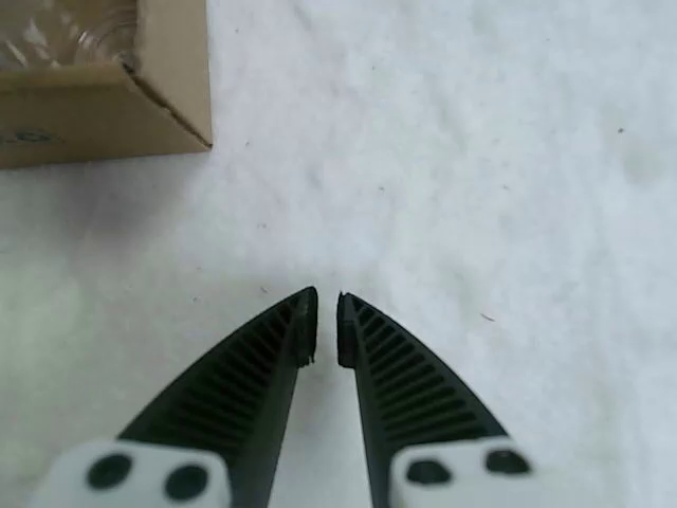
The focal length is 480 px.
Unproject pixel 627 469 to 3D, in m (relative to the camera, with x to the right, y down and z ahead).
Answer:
(0.093, 0.069, 0.150)

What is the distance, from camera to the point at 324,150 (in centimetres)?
16.6

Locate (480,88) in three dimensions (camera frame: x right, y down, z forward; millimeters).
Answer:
(51, -55, 166)

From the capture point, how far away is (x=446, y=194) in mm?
162

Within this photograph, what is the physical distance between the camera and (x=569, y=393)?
0.153 m

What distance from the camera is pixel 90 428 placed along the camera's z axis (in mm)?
160

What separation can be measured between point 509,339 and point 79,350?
0.468 ft

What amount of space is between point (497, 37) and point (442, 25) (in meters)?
0.019

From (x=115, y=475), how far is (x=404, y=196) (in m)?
0.118

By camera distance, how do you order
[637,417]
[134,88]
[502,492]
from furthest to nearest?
[637,417], [134,88], [502,492]

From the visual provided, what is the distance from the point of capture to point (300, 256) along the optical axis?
6.38 inches

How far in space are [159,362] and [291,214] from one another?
6.6cm

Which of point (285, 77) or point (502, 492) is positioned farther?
point (285, 77)

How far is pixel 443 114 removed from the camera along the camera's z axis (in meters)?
0.165

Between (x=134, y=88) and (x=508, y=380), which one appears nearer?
(x=134, y=88)

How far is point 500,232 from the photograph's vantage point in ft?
0.525

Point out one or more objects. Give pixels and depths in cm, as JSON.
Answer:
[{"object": "box", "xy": [116, 106], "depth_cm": 11.7}]

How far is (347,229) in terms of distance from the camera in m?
0.162
